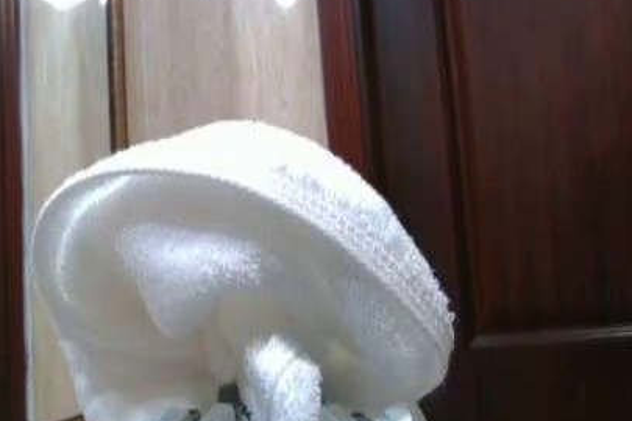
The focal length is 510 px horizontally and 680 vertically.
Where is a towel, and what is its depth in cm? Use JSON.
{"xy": [220, 253], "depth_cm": 17.2}
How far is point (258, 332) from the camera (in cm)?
17.8
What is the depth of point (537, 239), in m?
0.853
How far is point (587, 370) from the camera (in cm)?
81.4
